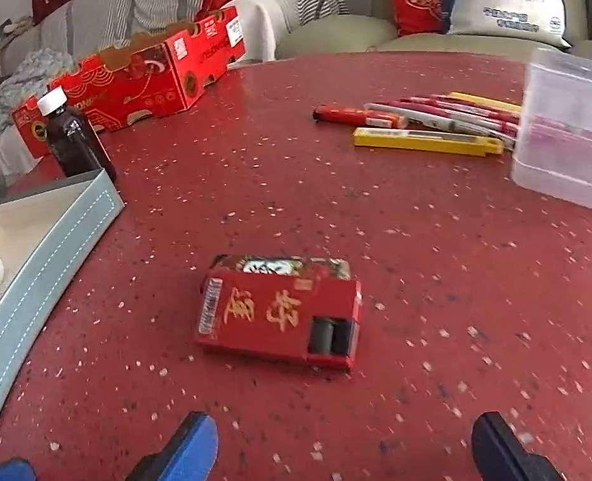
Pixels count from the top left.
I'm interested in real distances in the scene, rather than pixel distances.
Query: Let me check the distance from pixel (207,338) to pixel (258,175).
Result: about 13.9 cm
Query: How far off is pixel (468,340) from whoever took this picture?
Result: about 13.7 cm
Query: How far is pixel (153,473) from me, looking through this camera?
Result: about 7.7 cm
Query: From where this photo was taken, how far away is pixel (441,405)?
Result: about 12.0 cm
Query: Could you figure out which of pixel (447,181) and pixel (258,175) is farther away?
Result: pixel (258,175)
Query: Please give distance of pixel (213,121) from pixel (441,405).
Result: about 33.3 cm
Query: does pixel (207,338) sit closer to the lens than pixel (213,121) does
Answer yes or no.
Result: yes
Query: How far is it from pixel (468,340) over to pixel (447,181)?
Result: about 11.4 cm
